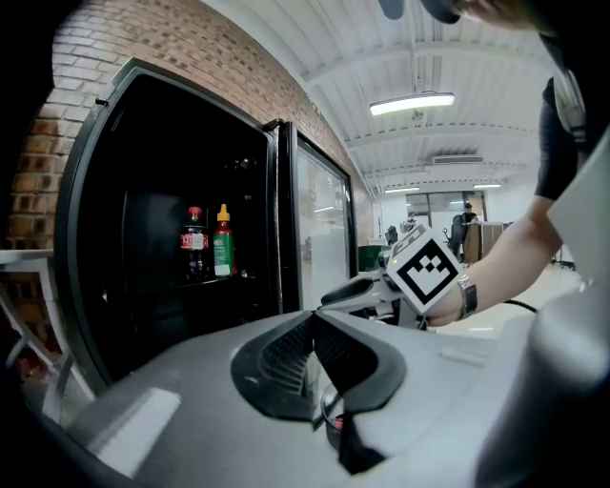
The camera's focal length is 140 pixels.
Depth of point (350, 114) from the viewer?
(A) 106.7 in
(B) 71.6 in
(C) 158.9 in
(B)
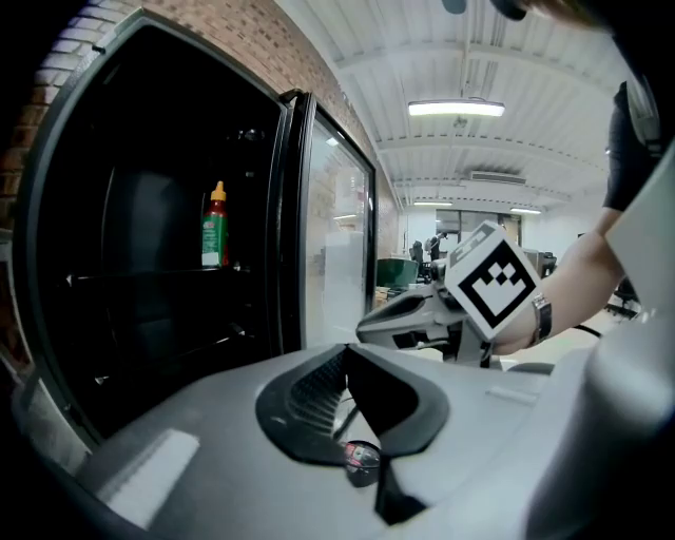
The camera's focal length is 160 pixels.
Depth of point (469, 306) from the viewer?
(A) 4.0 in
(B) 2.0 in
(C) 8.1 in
(A)
